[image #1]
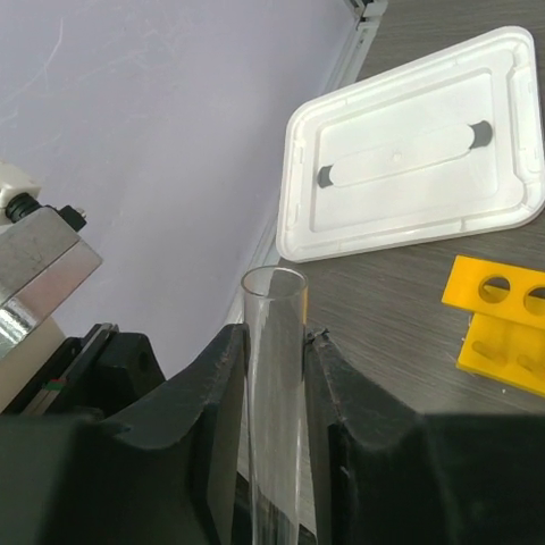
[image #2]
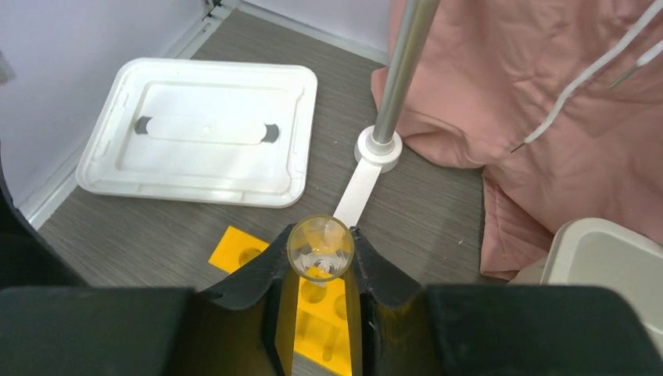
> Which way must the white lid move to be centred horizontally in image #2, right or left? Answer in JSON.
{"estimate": "right"}
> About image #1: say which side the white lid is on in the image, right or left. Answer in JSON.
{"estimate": "right"}
